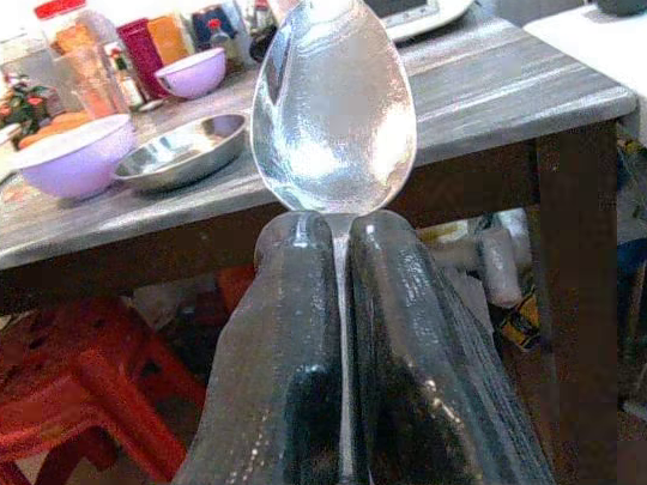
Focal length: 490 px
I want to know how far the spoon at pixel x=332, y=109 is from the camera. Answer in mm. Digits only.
118

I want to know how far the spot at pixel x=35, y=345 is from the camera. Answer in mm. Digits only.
829

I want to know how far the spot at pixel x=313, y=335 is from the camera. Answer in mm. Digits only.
61

